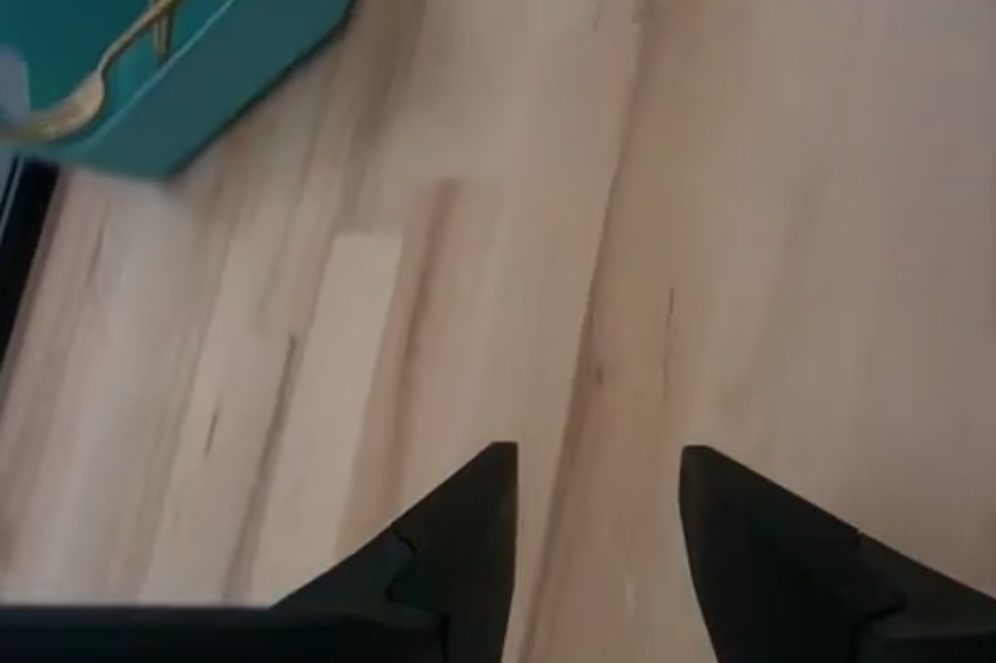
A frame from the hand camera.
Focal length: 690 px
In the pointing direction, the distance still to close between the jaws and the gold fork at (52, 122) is 26 centimetres.
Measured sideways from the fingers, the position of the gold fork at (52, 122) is 25 centimetres to the left.
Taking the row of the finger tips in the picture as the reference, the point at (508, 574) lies below it.
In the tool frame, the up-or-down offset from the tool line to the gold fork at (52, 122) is 5 centimetres up.
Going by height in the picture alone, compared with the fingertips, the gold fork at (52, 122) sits higher.
